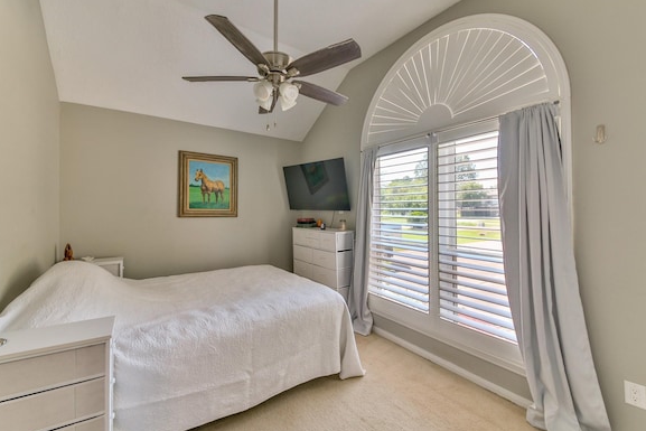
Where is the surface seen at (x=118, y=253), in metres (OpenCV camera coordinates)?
(-2.31, 0.42, 2.97)

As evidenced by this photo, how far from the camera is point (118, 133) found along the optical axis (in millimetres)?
2965

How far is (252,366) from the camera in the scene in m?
1.78

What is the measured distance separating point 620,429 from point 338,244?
2.33 m

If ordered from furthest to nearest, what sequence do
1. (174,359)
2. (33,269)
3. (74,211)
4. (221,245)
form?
(221,245) → (74,211) → (33,269) → (174,359)

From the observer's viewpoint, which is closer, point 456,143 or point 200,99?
point 456,143

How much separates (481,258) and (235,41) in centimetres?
222

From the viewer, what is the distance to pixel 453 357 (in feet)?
7.72

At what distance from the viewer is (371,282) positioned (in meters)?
3.02

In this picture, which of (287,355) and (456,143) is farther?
(456,143)

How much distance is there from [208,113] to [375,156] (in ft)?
7.05

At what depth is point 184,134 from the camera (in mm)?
3351

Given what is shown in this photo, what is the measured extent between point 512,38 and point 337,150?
2.03 meters

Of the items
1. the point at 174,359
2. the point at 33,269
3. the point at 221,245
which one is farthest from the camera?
the point at 221,245

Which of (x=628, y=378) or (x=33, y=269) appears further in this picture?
(x=33, y=269)

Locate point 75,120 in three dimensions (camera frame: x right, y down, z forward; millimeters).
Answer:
(-2609, -1003, 2743)

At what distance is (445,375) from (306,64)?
2580mm

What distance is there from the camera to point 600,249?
163 cm

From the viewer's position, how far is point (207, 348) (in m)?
1.62

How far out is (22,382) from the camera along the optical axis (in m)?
1.02

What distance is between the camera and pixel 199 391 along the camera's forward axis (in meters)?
1.60

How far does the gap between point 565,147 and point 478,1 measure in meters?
1.35

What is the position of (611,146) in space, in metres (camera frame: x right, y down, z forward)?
(1.63, -0.39, 1.58)
